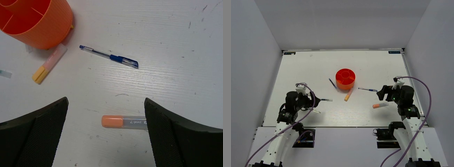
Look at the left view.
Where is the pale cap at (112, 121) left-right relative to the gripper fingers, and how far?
0.8 cm right

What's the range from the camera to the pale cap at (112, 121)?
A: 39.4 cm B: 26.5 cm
B

